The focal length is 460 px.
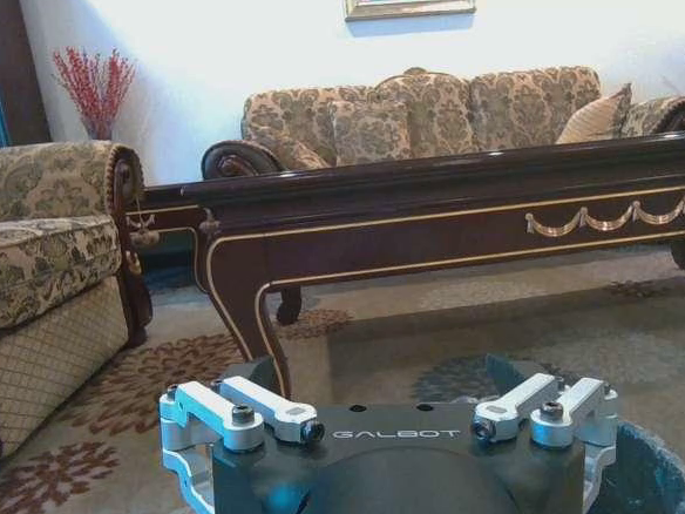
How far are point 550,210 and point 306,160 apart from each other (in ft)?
4.523

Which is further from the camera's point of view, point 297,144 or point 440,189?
point 297,144

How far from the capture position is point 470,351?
121.7cm

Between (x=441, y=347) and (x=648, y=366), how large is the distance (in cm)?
48.7

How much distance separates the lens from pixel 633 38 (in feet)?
9.399

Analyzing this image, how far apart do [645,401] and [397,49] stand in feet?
8.094

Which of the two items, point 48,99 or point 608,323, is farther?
point 48,99

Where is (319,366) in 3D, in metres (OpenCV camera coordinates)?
(-0.060, 0.293, 1.234)

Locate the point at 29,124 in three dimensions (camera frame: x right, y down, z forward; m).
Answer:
(-1.698, -0.718, 2.550)

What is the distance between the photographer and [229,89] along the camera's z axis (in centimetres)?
276.1

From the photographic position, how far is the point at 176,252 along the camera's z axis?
7.893 feet

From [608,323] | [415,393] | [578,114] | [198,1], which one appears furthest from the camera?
[198,1]

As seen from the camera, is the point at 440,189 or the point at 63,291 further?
the point at 63,291

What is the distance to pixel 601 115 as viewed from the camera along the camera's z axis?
228.1 cm

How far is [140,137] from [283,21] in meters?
1.088

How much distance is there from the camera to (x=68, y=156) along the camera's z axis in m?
1.403

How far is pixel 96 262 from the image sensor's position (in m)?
1.168

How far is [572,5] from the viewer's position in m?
2.805

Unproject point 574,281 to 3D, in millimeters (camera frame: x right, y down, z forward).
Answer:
(880, 92, 1720)

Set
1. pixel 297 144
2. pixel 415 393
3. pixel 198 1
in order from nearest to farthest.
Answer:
pixel 415 393 < pixel 297 144 < pixel 198 1

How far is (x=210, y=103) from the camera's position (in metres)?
2.766

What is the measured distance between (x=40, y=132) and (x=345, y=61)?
178.7 centimetres

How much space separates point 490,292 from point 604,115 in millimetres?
1267
